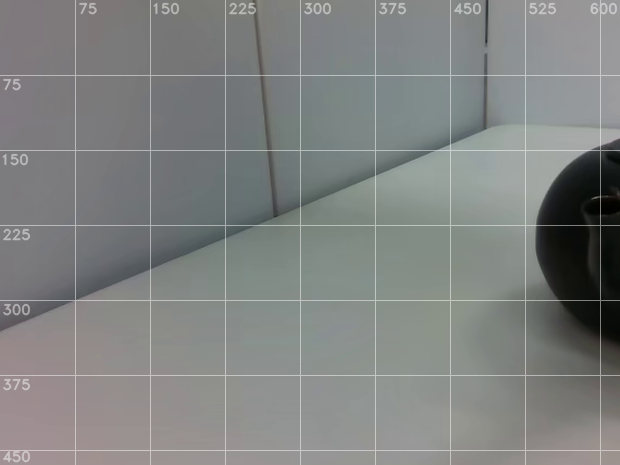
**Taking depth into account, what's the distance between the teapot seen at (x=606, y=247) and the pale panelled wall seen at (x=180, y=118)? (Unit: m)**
About 0.313 metres apart.

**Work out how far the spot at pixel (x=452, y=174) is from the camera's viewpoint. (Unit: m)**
Roughly 0.649 metres.

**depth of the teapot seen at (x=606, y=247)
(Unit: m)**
0.259 metres.

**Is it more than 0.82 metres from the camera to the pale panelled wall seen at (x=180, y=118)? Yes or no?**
No

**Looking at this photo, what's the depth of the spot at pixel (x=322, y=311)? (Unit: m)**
Roughly 0.386 metres.

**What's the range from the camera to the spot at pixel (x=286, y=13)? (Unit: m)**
That's 0.542 metres.

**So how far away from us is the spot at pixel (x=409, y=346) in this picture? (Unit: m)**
0.338 metres or so.

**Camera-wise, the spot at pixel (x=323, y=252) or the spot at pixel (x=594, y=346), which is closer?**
The nearer one is the spot at pixel (x=594, y=346).

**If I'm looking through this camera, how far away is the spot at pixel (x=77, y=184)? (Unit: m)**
Roughly 0.425 metres from the viewpoint.

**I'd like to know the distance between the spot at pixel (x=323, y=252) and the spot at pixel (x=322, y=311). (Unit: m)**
0.096 metres or so.

